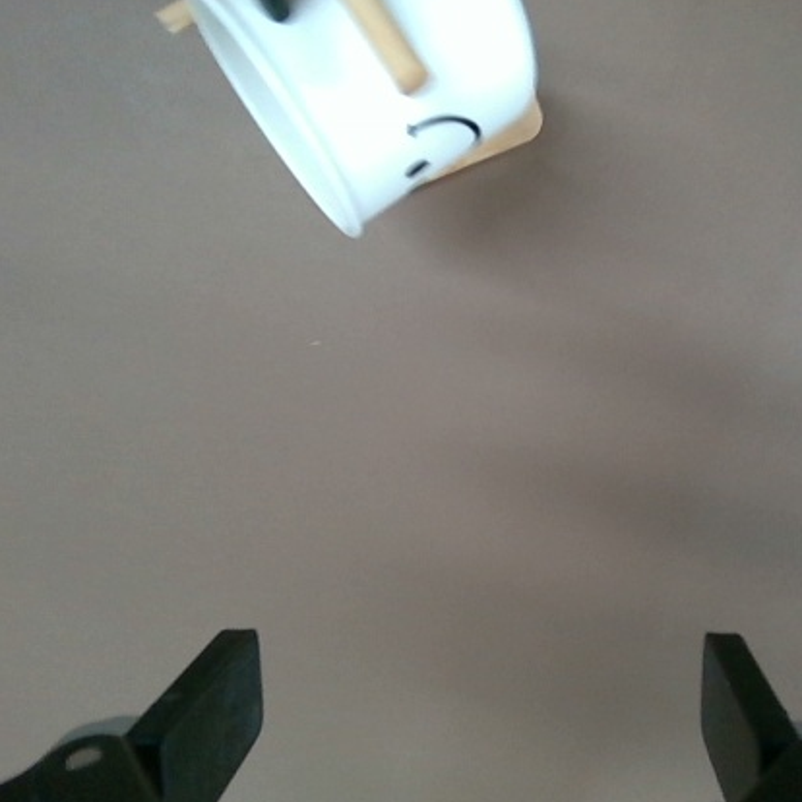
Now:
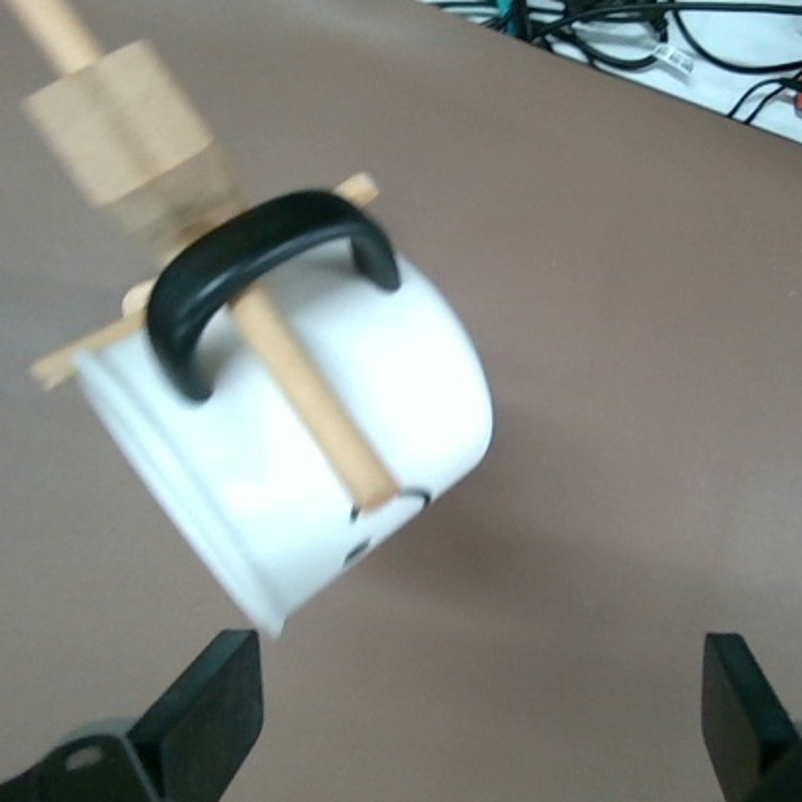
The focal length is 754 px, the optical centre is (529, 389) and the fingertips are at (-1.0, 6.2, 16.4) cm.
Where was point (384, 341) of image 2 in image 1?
out of view
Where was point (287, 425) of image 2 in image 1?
[354, 44]
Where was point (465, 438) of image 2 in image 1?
[509, 80]
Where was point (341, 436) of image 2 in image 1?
[385, 32]
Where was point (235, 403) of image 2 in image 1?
[312, 24]
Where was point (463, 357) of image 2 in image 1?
out of view
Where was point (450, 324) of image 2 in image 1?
out of view
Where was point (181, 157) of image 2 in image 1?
out of view
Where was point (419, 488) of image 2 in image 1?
[468, 120]
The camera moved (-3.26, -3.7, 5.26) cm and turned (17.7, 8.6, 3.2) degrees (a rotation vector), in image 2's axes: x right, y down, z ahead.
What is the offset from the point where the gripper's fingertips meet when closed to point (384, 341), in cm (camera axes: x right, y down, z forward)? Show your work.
Match in image 1: out of view, so can't triangulate
Estimated depth ≈ 20.1 cm
Right of the camera = (x - centre x) * depth / focal length = (384 - 529) * 20.1 / 754 = -3.9 cm
Down from the camera = (y - centre y) * depth / focal length = (341 - 389) * 20.1 / 754 = -1.3 cm
From the fingertips = (right, down, depth) - fingertips = (-3.9, -1.3, 20.1) - (-1.0, 6.2, 16.4) = (-2.9, -7.5, 3.7) cm
Would closing now pinch that exact spot? no
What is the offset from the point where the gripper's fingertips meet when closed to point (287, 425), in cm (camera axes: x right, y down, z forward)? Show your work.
Match in image 1: (354, 44)
Lens distortion: small
Without the rotation = (354, 44) rotated by (-17.7, -8.6, -3.2) degrees = (237, 301)
Shift in y = 301 - 425 = -124 px
Pixels from centre = 301 - 389 = -88 px
Depth = (focal length * move down - pixels from centre * move ahead) / shift = (754 * (-3.7) - (-88) * 5.26) / (-124) = (-2789.8 - (-462.88)) / (-124) = -2326.92 / (-124) = 18.8 cm
Right of the camera = (x - centre x) * depth / focal length = (287 - 529) * 18.8 / 754 = -6.0 cm
Down from the camera = (y - centre y) * depth / focal length = (425 - 389) * 18.8 / 754 = 0.9 cm
From the fingertips = (right, down, depth) - fingertips = (-6.0, 0.9, 18.8) - (-1.0, 6.2, 16.4) = (-5.0, -5.3, 2.4) cm
Would closing now pinch that exact spot? no
